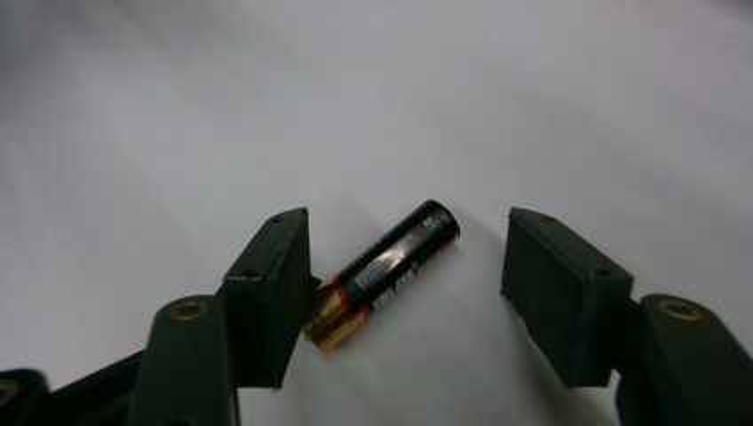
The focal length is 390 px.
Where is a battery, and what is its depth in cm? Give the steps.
Pixel: (382, 274)
Endpoints: (307, 337), (446, 210)
Size in the image = sqrt((446 - 307)^2 + (337 - 210)^2) = 188 px
True size: about 5.0 cm
Depth = focal length * true size / size in the image = 390 * 5.0 / 188 = 10.4 cm
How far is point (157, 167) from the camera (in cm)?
13.8
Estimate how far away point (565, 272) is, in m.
0.069
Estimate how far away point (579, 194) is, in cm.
11.5
